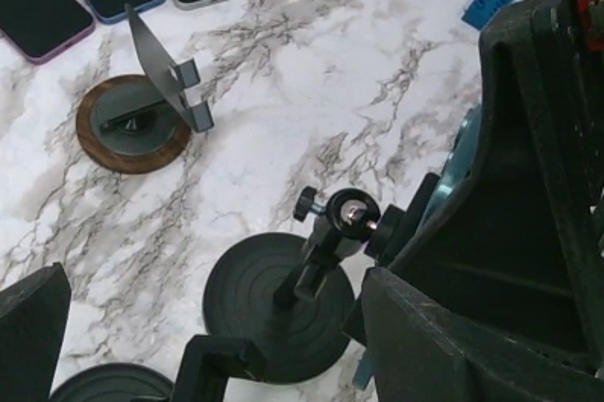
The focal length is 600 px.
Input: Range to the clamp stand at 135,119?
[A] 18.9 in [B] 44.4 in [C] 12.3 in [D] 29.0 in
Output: [A]
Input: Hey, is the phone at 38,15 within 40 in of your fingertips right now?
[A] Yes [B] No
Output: [A]
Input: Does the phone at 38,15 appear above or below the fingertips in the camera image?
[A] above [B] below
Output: [A]
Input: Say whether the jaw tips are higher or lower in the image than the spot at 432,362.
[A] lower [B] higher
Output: [B]
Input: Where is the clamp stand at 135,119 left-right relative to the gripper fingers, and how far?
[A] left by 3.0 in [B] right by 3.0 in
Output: [A]
